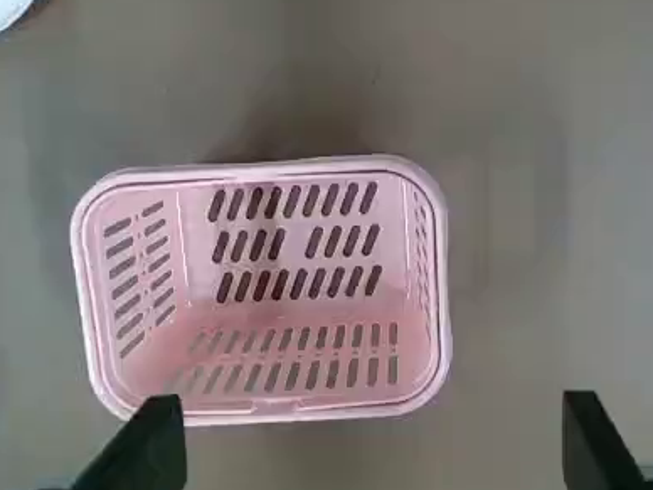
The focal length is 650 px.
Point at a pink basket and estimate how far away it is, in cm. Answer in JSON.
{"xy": [275, 290], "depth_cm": 63.6}
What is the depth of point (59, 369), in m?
0.650
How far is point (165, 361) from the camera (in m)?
0.558
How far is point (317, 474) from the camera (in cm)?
66.7
